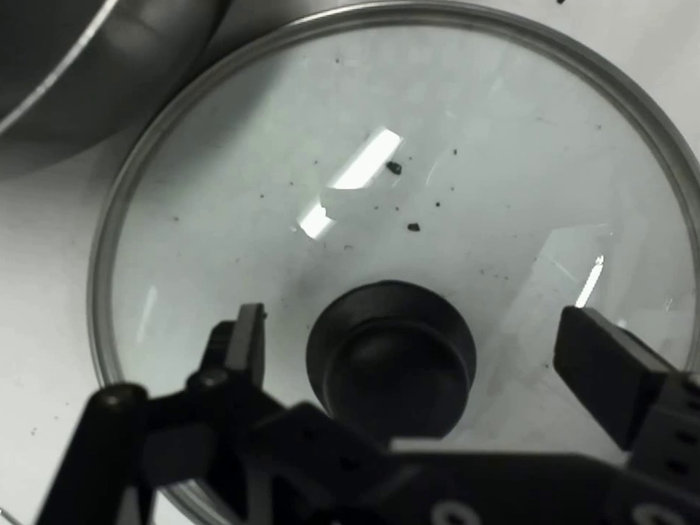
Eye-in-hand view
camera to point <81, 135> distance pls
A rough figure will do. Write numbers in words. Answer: One hundred fifty-two millimetres
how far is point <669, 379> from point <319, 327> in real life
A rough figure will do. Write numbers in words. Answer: One hundred twenty-three millimetres
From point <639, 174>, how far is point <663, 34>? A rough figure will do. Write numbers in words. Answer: Fifty millimetres
